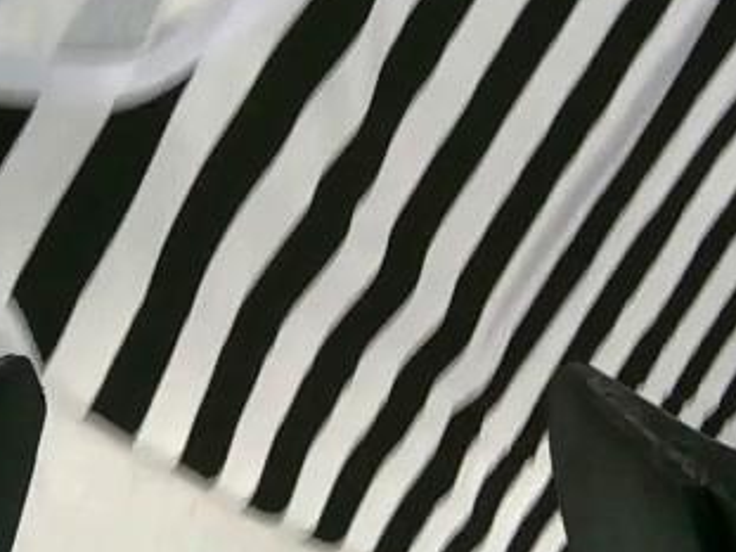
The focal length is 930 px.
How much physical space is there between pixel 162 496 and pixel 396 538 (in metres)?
0.12

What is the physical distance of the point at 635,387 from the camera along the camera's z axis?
1.457 feet

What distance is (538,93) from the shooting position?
0.35 m

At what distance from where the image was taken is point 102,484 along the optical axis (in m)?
0.33

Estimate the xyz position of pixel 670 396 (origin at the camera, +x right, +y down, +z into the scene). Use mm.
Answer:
(148, 59, 461)

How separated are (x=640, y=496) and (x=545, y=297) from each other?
11.44 inches

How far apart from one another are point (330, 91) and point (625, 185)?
0.15 metres

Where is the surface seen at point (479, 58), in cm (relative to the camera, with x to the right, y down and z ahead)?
(3.9, -7.7, 33.2)

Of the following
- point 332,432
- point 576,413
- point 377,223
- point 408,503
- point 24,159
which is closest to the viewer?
point 576,413

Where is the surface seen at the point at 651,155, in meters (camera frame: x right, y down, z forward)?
(0.117, -0.050, 0.390)

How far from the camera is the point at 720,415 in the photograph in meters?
0.49

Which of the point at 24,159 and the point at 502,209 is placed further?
the point at 502,209

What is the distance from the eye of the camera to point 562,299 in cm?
39.9

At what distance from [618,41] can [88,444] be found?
246 millimetres

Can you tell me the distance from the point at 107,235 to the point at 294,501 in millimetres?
141

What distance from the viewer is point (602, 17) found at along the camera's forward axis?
35.1cm

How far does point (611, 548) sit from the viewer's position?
117 millimetres

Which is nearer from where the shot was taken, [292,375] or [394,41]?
[394,41]

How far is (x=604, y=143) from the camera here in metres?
0.38

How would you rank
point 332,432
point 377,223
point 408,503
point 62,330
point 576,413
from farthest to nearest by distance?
point 408,503
point 332,432
point 377,223
point 62,330
point 576,413

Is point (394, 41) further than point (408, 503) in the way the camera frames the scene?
No

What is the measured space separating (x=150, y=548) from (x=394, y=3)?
0.712ft

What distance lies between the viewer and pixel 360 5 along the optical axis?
303 mm
